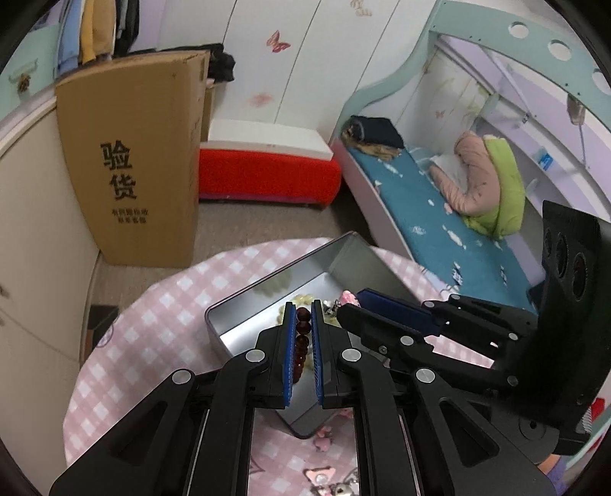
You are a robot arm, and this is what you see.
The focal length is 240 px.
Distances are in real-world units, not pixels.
pixel (285, 211) to pixel (252, 82) dist = 78.5cm
pixel (219, 251) depth value = 107.4cm
distance camera to pixel (271, 255) = 24.8cm
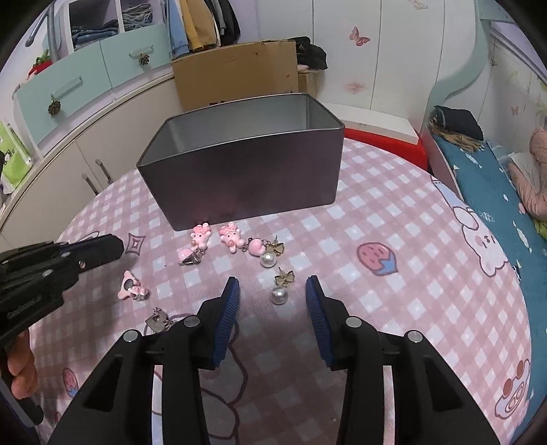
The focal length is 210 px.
the grey metal tin at (246, 178) to the silver charm at (157, 321) dist = 11.7cm
the silver charm at (157, 321) depth value = 11.8cm
distance camera to the pink clip at (130, 288) = 13.1cm
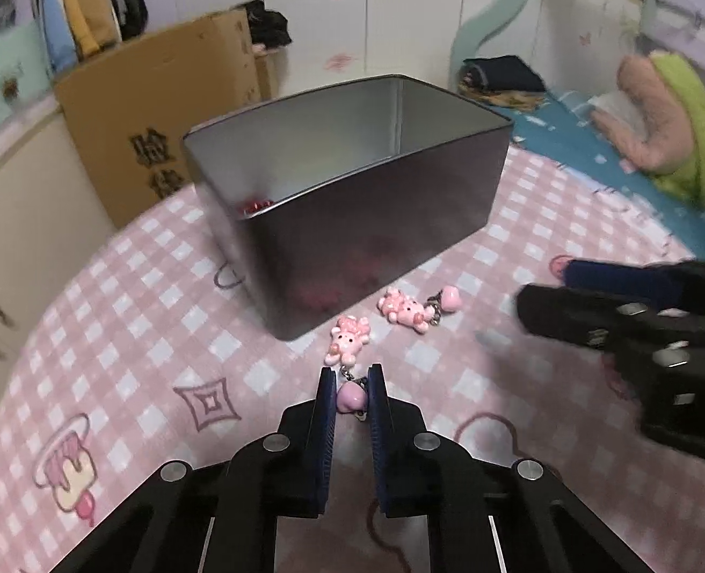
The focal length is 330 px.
the pink heart charm at (353, 397) to the grey metal tin at (371, 233) dist = 6.3cm
the pink bear charm at (347, 340) depth value = 13.8cm
distance camera to the pink heart charm at (353, 397) = 12.0cm
